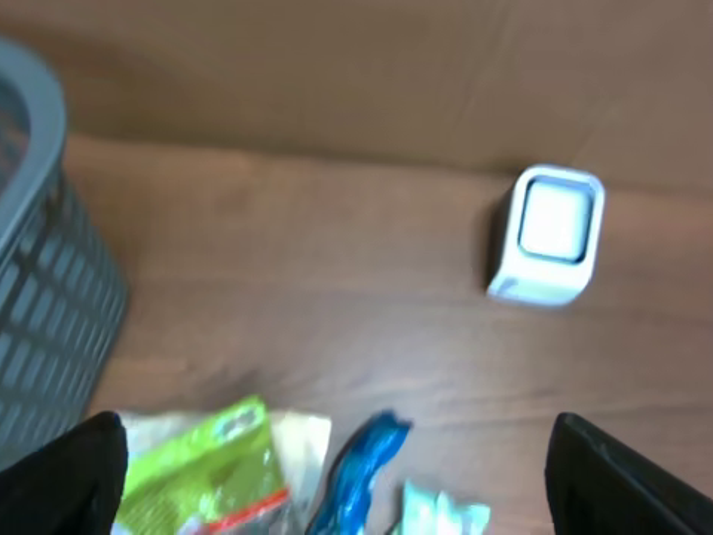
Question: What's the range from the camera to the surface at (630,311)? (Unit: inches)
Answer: 21.8 inches

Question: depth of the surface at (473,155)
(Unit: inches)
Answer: 22.9 inches

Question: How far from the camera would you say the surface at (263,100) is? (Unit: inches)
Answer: 20.5 inches

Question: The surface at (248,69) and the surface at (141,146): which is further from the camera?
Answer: the surface at (141,146)

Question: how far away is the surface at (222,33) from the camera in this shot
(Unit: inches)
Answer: 17.5 inches

